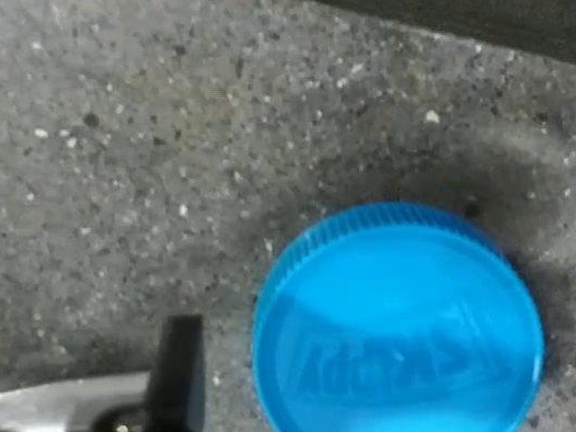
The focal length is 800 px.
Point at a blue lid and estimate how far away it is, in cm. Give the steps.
Location: (399, 331)
Endpoints: (252, 345), (542, 345)
Apparent size = 542 - 252 = 290 px
True size ≈ 7.0 cm
Distance = focal length * true size / apparent size = 800 * 7.0 / 290 = 19.3 cm
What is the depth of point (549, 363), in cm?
21.9
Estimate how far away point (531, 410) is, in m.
0.223
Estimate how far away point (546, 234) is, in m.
0.207
